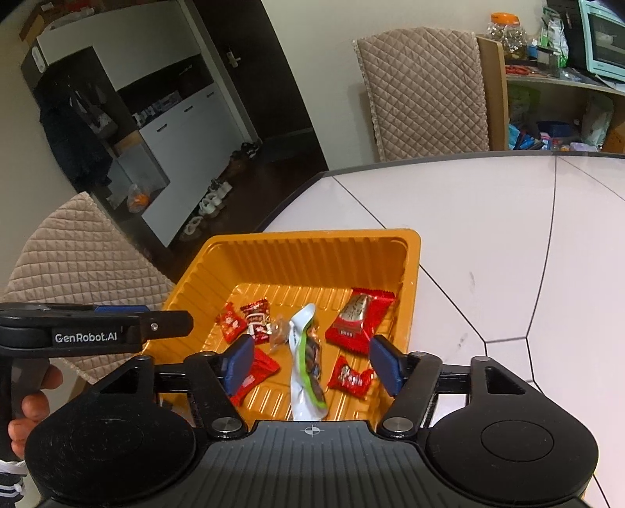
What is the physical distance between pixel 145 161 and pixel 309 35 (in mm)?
1513

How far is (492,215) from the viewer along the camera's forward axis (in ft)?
1.089

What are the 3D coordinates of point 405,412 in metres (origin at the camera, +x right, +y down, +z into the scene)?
(0.023, 0.035, 0.063)

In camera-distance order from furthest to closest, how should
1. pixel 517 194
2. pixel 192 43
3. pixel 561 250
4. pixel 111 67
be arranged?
pixel 192 43 → pixel 111 67 → pixel 517 194 → pixel 561 250

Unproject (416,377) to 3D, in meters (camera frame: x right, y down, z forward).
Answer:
(0.032, 0.032, 0.080)

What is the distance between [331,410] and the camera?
24.3 centimetres

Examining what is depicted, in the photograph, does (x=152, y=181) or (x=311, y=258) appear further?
(x=152, y=181)

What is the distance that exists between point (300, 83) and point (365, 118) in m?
0.337

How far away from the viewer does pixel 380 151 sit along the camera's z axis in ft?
3.356

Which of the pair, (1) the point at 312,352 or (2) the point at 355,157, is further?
(2) the point at 355,157

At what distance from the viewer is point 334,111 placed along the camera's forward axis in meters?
1.195

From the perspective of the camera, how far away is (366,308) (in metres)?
0.272

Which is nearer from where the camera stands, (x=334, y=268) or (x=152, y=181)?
(x=334, y=268)

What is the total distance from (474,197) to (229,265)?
359 millimetres

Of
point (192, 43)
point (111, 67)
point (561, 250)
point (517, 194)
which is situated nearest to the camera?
point (561, 250)

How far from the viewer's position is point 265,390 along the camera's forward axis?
27.8cm

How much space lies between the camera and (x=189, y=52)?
202.1 centimetres

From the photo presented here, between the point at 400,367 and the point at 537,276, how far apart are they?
26.8 centimetres

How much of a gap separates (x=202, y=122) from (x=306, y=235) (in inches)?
100.45

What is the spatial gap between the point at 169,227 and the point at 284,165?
1078mm

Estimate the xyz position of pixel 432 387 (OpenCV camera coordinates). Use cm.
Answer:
(3.4, 3.3, 7.3)

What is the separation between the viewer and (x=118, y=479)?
0.110ft

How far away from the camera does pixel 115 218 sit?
1.796m
